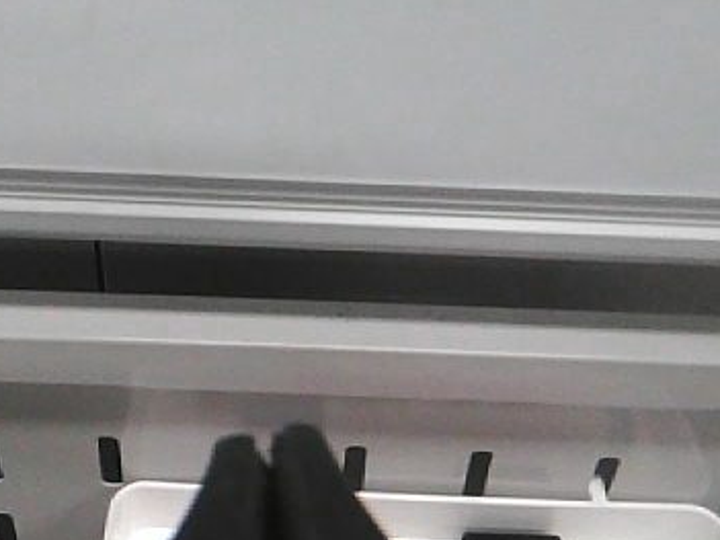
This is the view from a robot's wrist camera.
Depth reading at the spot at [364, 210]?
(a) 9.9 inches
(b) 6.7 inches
a
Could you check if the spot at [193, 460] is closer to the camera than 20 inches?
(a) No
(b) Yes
b
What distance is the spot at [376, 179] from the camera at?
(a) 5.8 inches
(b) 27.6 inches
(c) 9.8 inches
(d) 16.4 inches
c
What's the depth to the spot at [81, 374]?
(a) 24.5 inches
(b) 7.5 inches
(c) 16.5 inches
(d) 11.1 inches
d
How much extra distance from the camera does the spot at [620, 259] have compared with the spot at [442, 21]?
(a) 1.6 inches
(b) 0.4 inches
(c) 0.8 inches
a
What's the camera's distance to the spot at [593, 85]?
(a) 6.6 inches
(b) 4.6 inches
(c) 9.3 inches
c
